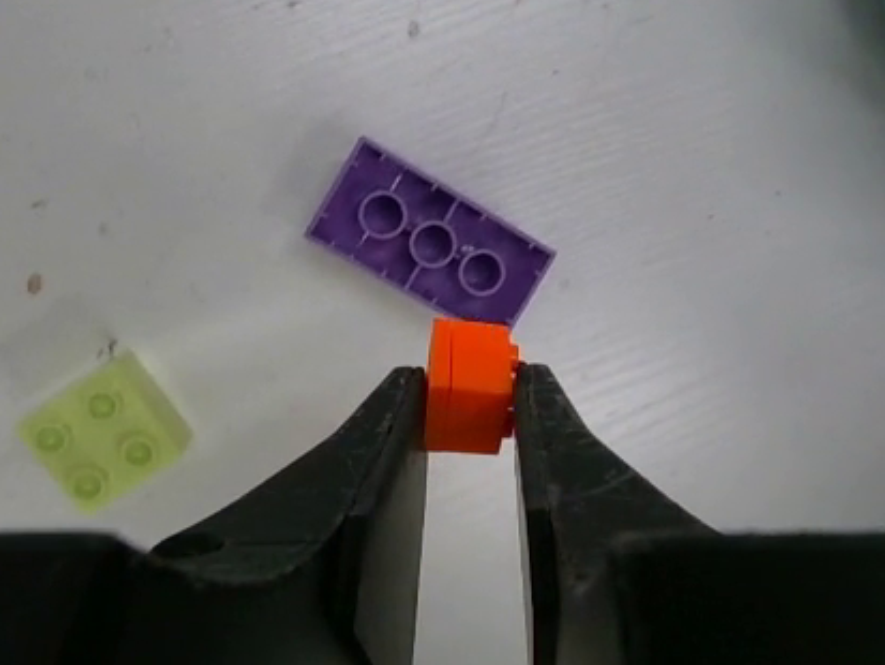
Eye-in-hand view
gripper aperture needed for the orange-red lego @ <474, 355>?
13 millimetres
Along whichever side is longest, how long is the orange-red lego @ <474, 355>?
21 millimetres
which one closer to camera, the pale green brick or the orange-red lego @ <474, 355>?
the orange-red lego
